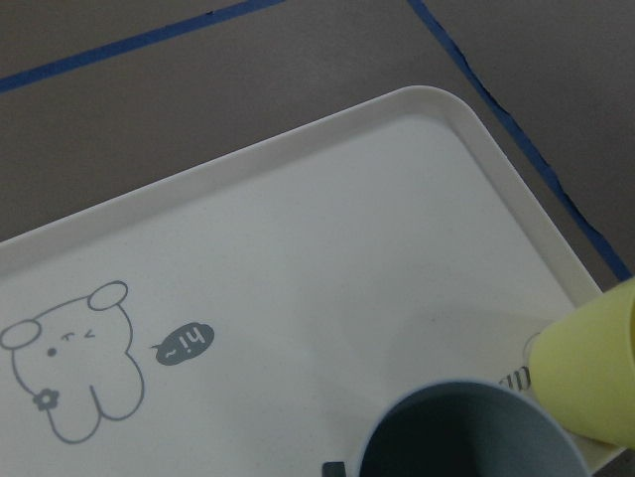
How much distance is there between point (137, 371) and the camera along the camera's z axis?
0.705 feet

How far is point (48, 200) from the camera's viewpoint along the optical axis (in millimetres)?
241

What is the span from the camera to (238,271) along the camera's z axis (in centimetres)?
23.8

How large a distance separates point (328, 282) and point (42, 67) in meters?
0.209

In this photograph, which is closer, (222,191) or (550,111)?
(222,191)

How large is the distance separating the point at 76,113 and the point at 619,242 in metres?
0.324

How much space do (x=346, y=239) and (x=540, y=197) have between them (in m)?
0.124

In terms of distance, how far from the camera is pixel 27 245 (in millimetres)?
224

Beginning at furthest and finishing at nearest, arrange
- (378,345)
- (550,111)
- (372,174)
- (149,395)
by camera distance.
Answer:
(550,111) > (372,174) > (378,345) > (149,395)

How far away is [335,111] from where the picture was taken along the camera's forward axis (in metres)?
0.282

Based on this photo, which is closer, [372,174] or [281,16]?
[372,174]

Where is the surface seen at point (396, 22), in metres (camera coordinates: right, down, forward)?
(0.053, -0.148, 0.313)

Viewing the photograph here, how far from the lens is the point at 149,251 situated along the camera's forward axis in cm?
23.5

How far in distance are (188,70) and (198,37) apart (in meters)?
0.026

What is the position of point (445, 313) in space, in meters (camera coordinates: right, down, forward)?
(0.067, 0.038, 0.243)

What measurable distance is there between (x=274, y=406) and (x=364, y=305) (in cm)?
6.7

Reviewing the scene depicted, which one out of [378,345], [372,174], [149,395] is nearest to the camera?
[149,395]

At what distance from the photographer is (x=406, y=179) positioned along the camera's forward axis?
269 millimetres

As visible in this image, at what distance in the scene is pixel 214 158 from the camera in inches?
10.25

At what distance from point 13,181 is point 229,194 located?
0.113 meters

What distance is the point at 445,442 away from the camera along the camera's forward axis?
0.694ft

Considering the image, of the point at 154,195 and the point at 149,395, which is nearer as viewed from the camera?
the point at 149,395

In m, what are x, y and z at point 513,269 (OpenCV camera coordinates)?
(0.108, 0.016, 0.256)
